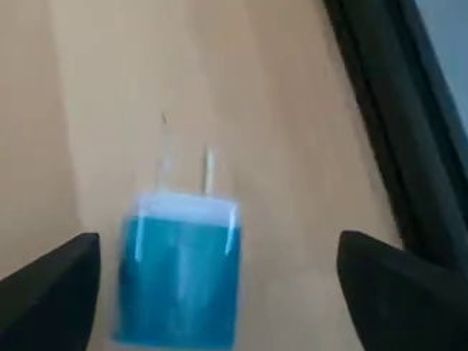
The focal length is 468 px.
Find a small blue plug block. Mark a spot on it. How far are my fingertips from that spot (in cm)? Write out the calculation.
Where the fingertips would meet: at (227, 253), depth ~ 10.9 cm
Small blue plug block: at (180, 281), depth ~ 10.2 cm
Forward = object depth - fingertip depth = 10.2 - 10.9 = -0.7 cm
Right of the fingertips ~ -1.1 cm
Down from the fingertips ~ 0.5 cm
Straight-line distance = sqrt(forward**2 + right**2 + down**2) = sqrt((-0.7)**2 + (-1.1)**2 + 0.5**2) = 1.4 cm
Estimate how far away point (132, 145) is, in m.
0.142
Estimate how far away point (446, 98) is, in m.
0.149
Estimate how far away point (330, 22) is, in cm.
17.1
